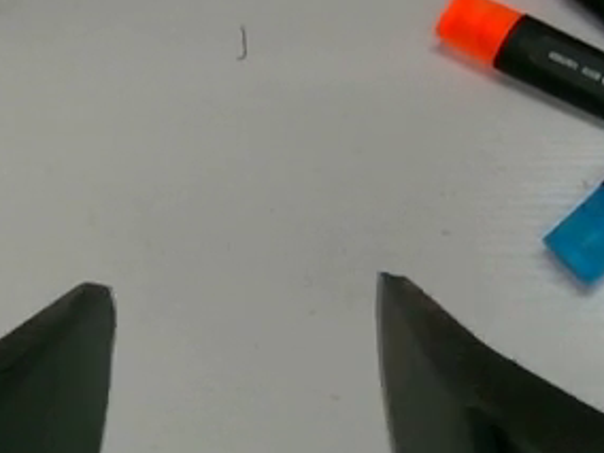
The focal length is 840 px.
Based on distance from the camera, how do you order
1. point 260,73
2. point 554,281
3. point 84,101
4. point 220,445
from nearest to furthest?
1. point 554,281
2. point 220,445
3. point 260,73
4. point 84,101

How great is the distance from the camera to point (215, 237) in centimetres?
40.2

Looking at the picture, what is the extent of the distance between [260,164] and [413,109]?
0.077m

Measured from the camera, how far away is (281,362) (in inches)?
14.69

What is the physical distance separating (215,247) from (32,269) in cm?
10.6

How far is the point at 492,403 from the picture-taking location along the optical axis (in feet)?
0.295

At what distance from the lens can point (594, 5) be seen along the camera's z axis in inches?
14.02

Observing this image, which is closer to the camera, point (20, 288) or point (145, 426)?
point (145, 426)

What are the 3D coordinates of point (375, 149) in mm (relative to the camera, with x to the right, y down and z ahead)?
(33, -35, 385)

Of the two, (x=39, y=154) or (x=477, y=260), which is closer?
(x=477, y=260)

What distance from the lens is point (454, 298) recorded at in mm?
354

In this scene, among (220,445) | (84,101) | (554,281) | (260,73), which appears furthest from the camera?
(84,101)

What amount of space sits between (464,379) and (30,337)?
0.189ft

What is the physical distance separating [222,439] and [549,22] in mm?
234

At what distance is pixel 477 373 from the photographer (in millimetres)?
99

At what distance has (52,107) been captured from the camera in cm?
46.1

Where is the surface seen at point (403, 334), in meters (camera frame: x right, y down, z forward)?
(0.015, 0.016, 0.124)

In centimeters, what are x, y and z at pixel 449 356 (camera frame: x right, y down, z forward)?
(1.8, 1.6, 10.5)

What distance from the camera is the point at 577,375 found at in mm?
330

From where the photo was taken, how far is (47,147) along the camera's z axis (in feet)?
1.489

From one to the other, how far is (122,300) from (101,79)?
126 mm

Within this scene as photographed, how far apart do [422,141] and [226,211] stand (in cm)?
9.9

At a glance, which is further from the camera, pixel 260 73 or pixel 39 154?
pixel 39 154
